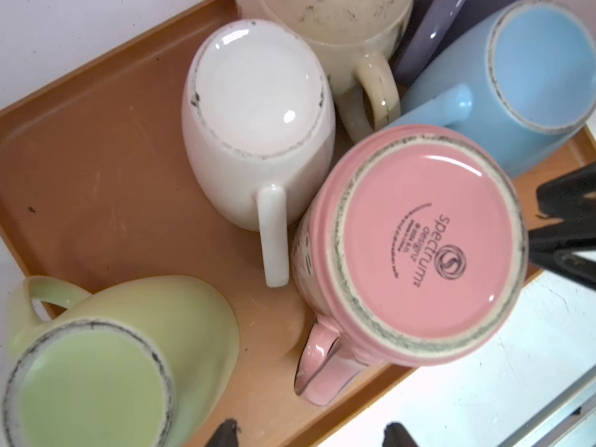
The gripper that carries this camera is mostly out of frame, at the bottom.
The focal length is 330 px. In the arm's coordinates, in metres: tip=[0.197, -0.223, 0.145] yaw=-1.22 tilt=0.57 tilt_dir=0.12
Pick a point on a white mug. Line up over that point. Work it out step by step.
White mug: at (256, 98)
Spot straight below the gripper: (281, 353)
Offset right in the picture ≈ -0.017 m
Offset up in the picture ≈ 0.112 m
Picture right, in the arm's axes = (cos(yaw), sin(yaw)) = (cos(-1.22), sin(-1.22)) = (0.344, -0.939)
Picture up, in the arm's axes = (-sin(yaw), cos(yaw)) = (0.939, 0.344)
Move = offset right × picture right + offset up × picture up = -0.017 × (0.344, -0.939) + 0.112 × (0.939, 0.344) = (0.099, 0.054) m
New position = tip + move = (0.197, -0.223) + (0.099, 0.054) = (0.296, -0.169) m
Distance to move = √(0.099² + 0.054²) = 0.113 m
Lined up already (within 0.02 m)? 0.113 ≥ 0.02, so no
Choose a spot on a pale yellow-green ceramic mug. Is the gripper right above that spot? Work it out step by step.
Pale yellow-green ceramic mug: at (117, 381)
Spot straight below the gripper: (281, 353)
Offset right in the picture ≈ -0.064 m
Offset up in the picture ≈ 0.012 m, after correcting for the viewing angle (in raw pixels, the point is below the landing spot)
Picture right, in the arm's axes = (cos(yaw), sin(yaw)) = (cos(-1.22), sin(-1.22)) = (0.344, -0.939)
Picture up, in the arm's axes = (-sin(yaw), cos(yaw)) = (0.939, 0.344)
Move = offset right × picture right + offset up × picture up = -0.064 × (0.344, -0.939) + 0.012 × (0.939, 0.344) = (-0.011, 0.064) m
New position = tip + move = (0.197, -0.223) + (-0.011, 0.064) = (0.186, -0.159) m
Distance to move = √((-0.011)² + 0.064²) = 0.065 m
Lined up (within 0.02 m)? 0.065 ≥ 0.02, so no
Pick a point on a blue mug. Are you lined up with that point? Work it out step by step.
Blue mug: at (510, 86)
Spot straight below the gripper: (281, 353)
Offset right in the picture ≈ 0.096 m
Offset up in the picture ≈ 0.126 m
Picture right, in the arm's axes = (cos(yaw), sin(yaw)) = (cos(-1.22), sin(-1.22)) = (0.344, -0.939)
Picture up, in the arm's axes = (-sin(yaw), cos(yaw)) = (0.939, 0.344)
Move = offset right × picture right + offset up × picture up = 0.096 × (0.344, -0.939) + 0.126 × (0.939, 0.344) = (0.151, -0.047) m
New position = tip + move = (0.197, -0.223) + (0.151, -0.047) = (0.348, -0.270) m
Distance to move = √(0.151² + (-0.047)²) = 0.158 m
Lined up (within 0.02 m)? 0.158 ≥ 0.02, so no
